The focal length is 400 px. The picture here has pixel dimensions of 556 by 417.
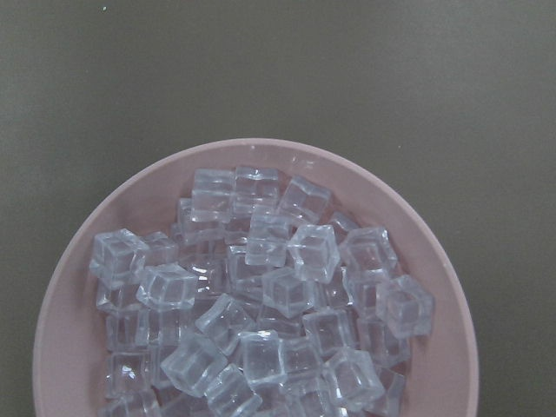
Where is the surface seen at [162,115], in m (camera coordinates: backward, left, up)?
(-0.320, 0.091, 0.076)

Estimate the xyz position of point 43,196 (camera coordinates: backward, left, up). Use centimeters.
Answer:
(-31.8, 18.6, 1.1)

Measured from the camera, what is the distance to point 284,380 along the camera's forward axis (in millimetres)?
217

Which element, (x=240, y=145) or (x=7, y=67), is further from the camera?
(x=7, y=67)

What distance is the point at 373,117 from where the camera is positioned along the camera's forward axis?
0.980 ft

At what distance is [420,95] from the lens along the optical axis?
0.977 ft

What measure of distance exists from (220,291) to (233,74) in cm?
17.6

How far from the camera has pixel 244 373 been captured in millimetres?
219

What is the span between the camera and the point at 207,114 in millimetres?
316

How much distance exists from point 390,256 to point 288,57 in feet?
0.595

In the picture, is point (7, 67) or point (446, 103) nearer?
point (446, 103)

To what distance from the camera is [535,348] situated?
0.254 meters

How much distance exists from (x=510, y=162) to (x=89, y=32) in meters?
0.351

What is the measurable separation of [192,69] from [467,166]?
22.2 cm

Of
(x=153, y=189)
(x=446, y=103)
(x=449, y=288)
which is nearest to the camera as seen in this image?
(x=449, y=288)

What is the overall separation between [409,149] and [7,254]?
315 mm

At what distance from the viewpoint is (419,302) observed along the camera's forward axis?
0.685 feet

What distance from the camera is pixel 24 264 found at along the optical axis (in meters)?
0.308

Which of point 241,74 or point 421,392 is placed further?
point 241,74

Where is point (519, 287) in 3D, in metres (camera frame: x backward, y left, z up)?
(-0.263, -0.157, -0.050)

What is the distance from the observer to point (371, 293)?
0.224m

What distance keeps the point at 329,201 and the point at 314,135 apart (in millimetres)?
80

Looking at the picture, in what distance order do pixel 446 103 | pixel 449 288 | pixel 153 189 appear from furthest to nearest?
pixel 446 103 > pixel 153 189 > pixel 449 288
